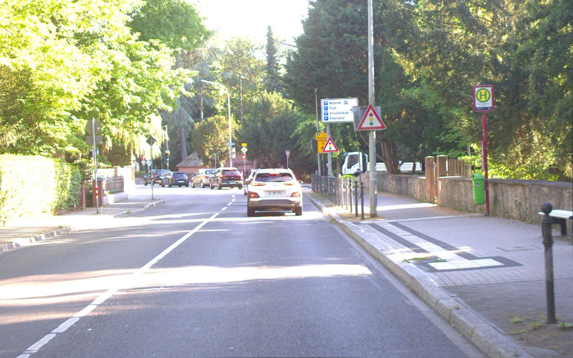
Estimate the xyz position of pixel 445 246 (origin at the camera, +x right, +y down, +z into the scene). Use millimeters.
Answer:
(2750, 1219, 17527)

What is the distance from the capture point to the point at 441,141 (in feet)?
160

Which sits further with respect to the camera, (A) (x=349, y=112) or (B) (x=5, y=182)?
(A) (x=349, y=112)

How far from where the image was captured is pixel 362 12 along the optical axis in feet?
179

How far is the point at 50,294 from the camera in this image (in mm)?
13398

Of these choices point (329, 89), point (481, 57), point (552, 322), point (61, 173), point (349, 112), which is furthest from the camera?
point (329, 89)

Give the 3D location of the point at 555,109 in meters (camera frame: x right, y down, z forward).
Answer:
(6.23, -1.51, 23.49)

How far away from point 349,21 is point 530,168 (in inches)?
1100

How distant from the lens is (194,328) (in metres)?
10.1

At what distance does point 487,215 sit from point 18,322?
17.3 metres

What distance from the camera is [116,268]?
16766 mm

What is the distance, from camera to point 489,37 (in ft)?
94.2

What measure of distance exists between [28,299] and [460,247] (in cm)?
765

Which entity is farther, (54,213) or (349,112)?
(349,112)

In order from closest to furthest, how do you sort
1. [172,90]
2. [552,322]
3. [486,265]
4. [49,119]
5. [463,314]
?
[552,322]
[463,314]
[486,265]
[49,119]
[172,90]

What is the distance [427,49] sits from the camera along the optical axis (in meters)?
30.8

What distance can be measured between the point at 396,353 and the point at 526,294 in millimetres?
3126

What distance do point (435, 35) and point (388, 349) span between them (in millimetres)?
20975

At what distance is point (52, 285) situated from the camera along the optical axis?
1459 cm

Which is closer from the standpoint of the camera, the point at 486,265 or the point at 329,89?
the point at 486,265

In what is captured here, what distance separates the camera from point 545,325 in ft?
30.3

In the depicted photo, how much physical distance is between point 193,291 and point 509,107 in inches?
638

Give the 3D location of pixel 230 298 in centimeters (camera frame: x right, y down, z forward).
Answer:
(-66, 149, 1250)
